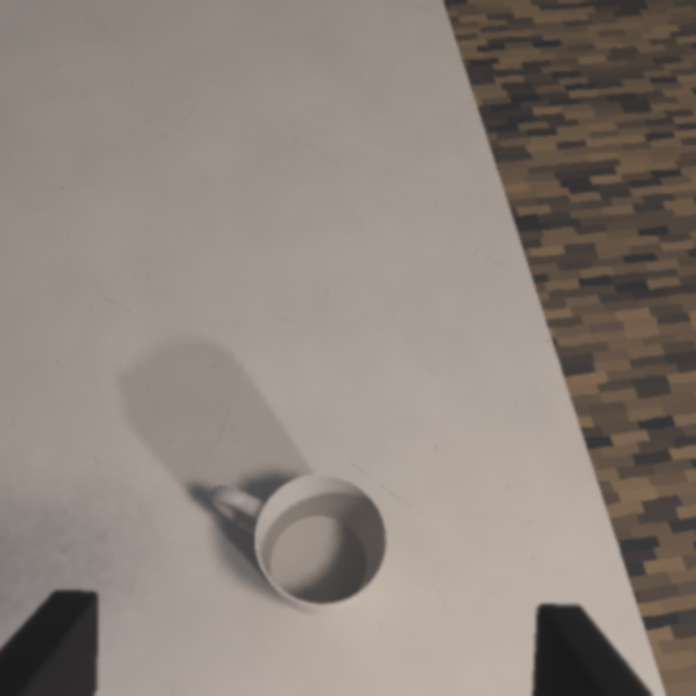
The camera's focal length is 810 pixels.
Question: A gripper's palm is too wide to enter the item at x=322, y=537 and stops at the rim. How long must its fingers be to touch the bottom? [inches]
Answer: Roughly 2.3 in

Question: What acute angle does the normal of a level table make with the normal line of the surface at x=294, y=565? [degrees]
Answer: Roughly 0 deg

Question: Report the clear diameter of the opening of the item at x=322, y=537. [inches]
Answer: Roughly 2.7 in

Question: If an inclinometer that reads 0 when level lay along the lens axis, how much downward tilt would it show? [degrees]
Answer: Roughly 62 deg

